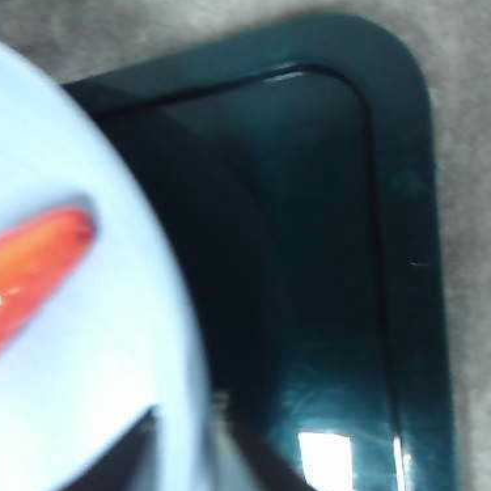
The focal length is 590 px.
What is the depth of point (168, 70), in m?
0.154
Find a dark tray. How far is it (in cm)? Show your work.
Location: (276, 147)
Endpoints: (204, 337), (437, 222)
Apparent size = √((437 - 204)² + (337 - 222)²) = 260 px
Real size ≈ 6.6 cm
Depth = focal length · real size / apparent size = 590 · 6.6 / 260 = 15.0 cm
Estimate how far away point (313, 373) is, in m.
0.153
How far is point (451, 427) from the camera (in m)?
0.139
